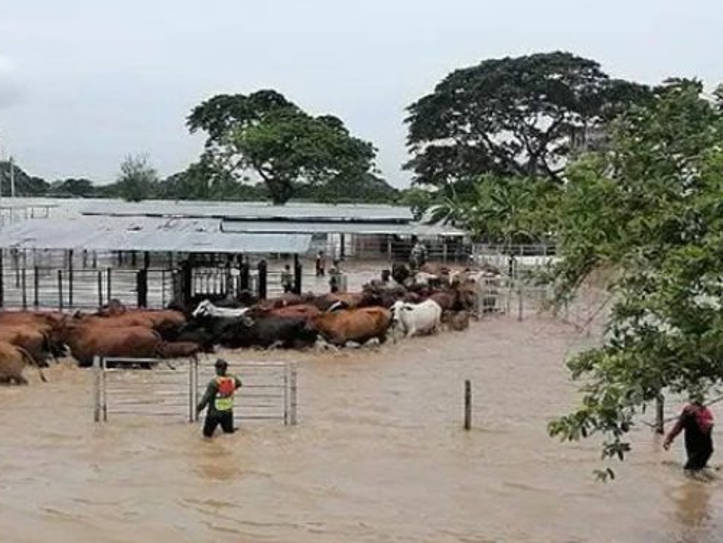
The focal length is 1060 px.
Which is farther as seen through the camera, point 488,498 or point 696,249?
point 488,498

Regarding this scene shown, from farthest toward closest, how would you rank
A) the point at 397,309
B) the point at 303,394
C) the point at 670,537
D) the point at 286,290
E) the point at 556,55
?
the point at 556,55 → the point at 286,290 → the point at 397,309 → the point at 303,394 → the point at 670,537

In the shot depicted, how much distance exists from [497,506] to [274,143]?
47572 mm

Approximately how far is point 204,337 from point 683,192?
1524cm

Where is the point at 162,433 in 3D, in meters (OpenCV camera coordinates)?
(-2.71, 2.21, 14.27)

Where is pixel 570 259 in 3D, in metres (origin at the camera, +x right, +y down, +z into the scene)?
(1.55, -0.09, 7.92)

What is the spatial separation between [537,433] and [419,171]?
42.9m

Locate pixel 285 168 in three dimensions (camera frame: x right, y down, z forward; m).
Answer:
(-4.35, -5.87, 60.00)

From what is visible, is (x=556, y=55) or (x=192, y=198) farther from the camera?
(x=192, y=198)

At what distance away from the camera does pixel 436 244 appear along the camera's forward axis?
52230 mm

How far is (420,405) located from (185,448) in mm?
4836

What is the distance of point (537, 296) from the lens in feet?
101

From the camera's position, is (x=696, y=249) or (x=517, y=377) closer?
(x=696, y=249)

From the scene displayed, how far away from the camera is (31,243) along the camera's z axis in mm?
27968

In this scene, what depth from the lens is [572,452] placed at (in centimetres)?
1401

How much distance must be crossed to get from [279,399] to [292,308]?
7.65m

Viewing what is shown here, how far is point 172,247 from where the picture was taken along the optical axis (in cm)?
2684

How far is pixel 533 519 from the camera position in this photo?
11.3 m

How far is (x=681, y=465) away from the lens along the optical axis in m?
13.5

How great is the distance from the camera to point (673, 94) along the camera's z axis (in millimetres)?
8169

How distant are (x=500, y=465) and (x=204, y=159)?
52.1 metres

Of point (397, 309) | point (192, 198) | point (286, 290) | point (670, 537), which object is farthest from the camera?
point (192, 198)

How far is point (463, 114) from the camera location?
182 feet
